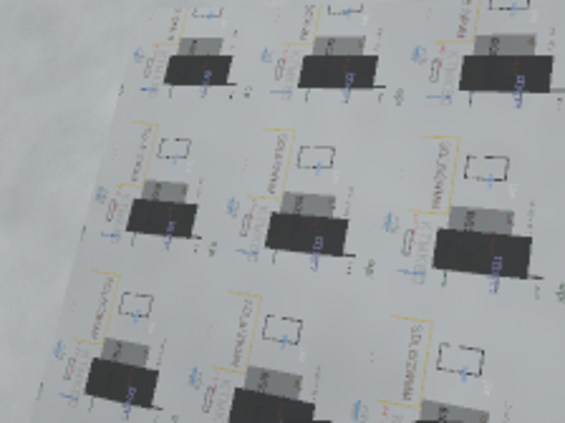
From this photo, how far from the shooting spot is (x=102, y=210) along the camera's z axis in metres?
0.291

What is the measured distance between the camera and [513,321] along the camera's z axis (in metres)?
0.203

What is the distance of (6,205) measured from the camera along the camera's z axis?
0.316 meters

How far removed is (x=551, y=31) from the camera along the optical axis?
22.1 centimetres
